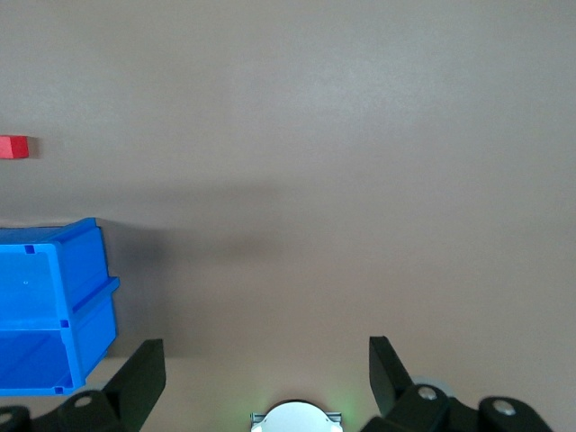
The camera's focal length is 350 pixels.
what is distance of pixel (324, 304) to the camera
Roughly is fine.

65 centimetres

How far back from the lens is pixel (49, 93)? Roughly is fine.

57 centimetres

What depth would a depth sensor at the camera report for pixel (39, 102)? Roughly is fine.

57 centimetres

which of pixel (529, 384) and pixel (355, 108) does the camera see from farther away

Pixel (529, 384)

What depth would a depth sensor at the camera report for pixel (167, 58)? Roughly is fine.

55 centimetres

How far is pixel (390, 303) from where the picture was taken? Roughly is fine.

65 centimetres

